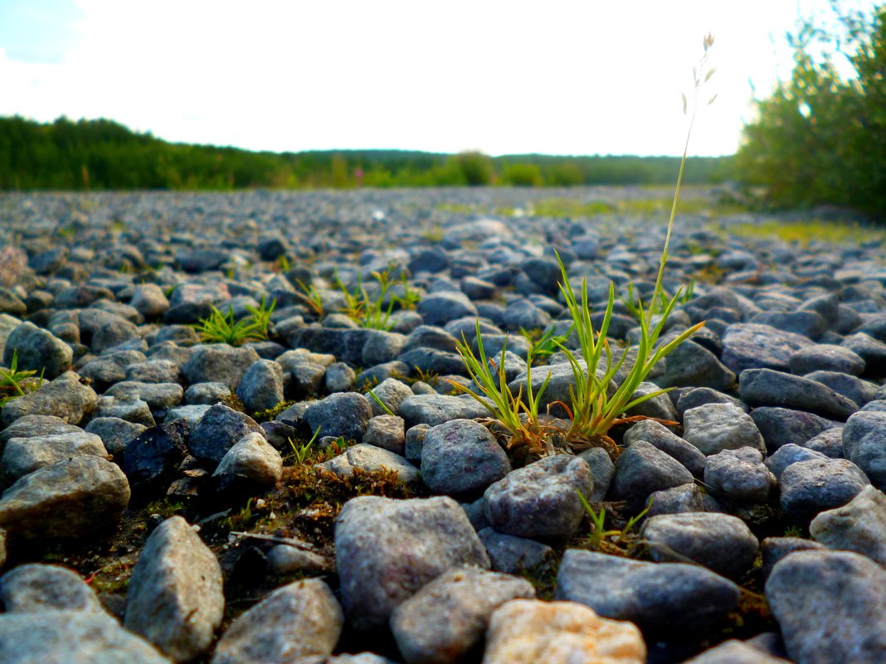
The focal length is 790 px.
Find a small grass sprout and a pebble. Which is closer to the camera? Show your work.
Small grass sprout: at (591, 350), depth: about 32.4 cm
Pebble: at (647, 591), depth: about 24.1 cm
Depths: 24.1 < 32.4
Closer: pebble
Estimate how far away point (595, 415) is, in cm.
33.4
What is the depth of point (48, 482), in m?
0.290
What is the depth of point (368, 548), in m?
0.256
